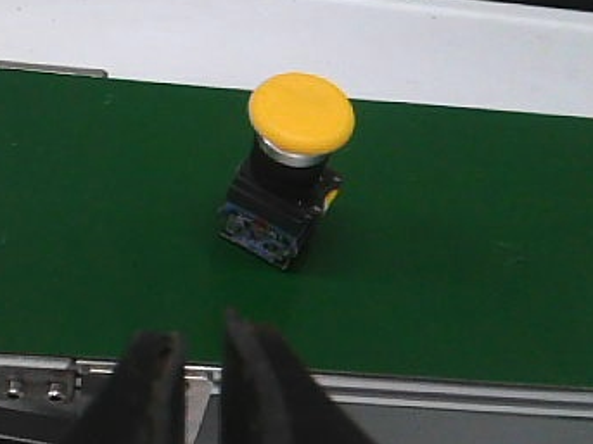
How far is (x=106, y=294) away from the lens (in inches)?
12.78

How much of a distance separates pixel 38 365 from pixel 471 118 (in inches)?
9.51

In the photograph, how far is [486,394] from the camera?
0.34 metres

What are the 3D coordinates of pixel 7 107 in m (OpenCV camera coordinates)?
(-0.131, -0.052, 0.372)

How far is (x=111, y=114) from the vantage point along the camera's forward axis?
383 millimetres

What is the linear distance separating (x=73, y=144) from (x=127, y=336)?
0.327ft

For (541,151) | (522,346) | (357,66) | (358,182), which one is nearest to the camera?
(522,346)

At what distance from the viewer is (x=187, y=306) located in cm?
32.9

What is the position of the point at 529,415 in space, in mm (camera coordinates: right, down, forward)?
(91, 76, 354)

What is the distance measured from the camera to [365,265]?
14.13 inches

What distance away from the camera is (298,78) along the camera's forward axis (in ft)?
1.01

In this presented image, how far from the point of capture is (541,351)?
35.0 cm

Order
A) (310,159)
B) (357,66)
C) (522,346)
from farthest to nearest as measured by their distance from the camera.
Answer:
(357,66)
(522,346)
(310,159)

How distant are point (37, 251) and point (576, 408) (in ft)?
0.72

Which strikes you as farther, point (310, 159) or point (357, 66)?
point (357, 66)

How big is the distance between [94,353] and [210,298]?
5.1cm

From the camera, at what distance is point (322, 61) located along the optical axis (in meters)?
0.54

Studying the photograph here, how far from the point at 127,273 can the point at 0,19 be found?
0.823 feet

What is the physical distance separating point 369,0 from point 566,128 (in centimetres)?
19.7

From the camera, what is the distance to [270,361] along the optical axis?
0.342 feet

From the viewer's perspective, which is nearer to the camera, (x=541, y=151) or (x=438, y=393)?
(x=438, y=393)

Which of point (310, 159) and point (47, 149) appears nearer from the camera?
point (310, 159)

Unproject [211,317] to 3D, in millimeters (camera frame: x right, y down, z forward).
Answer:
(-33, 37, 328)
